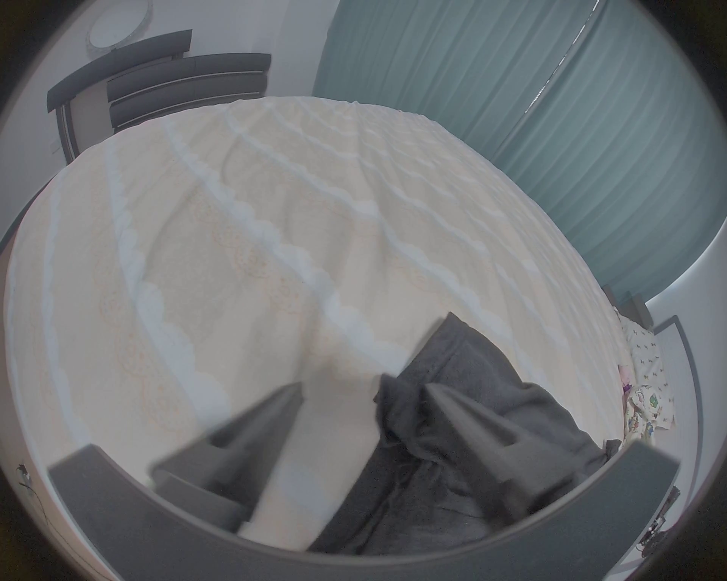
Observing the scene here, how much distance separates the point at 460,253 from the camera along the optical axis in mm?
170

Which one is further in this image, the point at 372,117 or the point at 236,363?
the point at 372,117

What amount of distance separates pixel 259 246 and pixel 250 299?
3.6 cm

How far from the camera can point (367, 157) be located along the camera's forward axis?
0.727ft

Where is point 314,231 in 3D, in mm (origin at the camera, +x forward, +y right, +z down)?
(128, -33, -40)

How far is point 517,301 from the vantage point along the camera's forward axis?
16.7 cm

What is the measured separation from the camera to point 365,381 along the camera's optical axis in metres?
0.089

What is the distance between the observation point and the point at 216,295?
8.4cm

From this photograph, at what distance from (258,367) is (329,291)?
5.3 cm

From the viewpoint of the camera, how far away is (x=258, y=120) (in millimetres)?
197

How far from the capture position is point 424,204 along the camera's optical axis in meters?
0.201

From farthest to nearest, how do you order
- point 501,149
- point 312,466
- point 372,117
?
point 501,149 → point 372,117 → point 312,466

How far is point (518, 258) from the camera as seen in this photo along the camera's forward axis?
0.220 meters

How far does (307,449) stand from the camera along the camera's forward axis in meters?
0.066

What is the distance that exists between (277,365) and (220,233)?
8.9cm

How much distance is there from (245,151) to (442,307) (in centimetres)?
23.8

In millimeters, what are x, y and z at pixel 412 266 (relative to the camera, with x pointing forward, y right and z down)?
(138, 36, -18)

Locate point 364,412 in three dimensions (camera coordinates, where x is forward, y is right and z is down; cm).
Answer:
(8.2, 0.1, 5.7)

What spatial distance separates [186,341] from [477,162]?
822 mm

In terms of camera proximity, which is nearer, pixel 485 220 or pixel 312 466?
pixel 312 466

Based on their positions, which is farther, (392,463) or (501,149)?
(501,149)

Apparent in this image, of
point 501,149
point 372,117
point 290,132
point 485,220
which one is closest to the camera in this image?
point 290,132

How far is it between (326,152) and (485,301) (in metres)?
0.235
